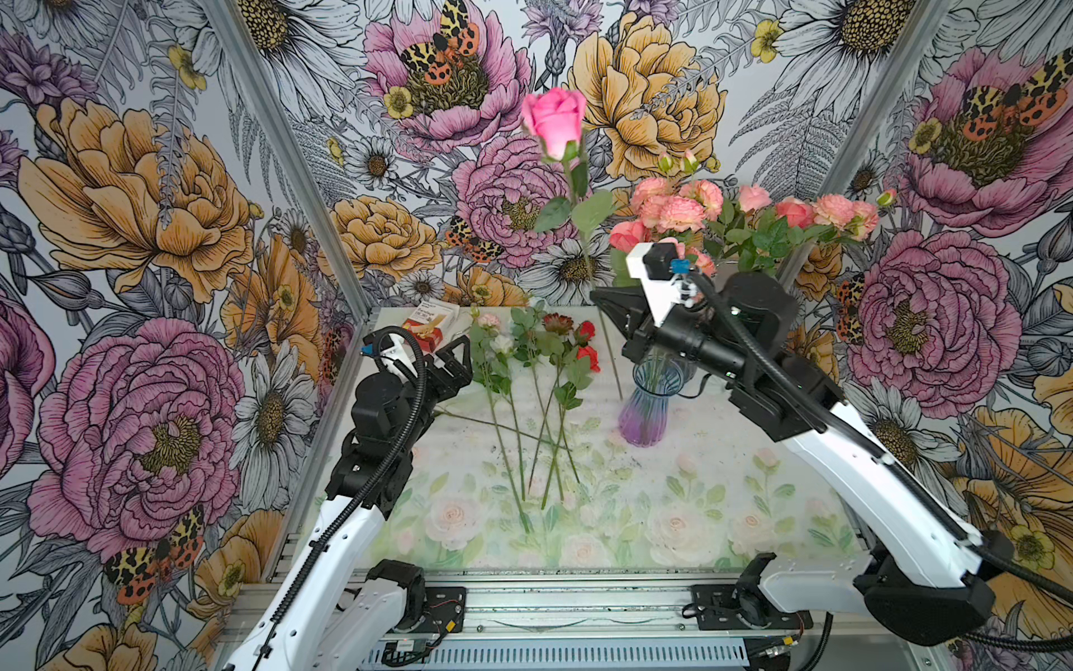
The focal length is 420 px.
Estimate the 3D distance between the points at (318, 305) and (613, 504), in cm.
84.1
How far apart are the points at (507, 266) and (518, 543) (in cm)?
69.4
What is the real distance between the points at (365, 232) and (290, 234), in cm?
18.4
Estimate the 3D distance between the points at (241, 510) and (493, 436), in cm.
48.8
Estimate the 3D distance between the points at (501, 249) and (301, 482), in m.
0.728
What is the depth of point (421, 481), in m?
0.910
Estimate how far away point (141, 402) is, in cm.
59.0
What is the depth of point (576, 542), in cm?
83.4
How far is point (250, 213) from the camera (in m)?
0.802
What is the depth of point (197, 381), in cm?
68.3
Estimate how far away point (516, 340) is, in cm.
112.5
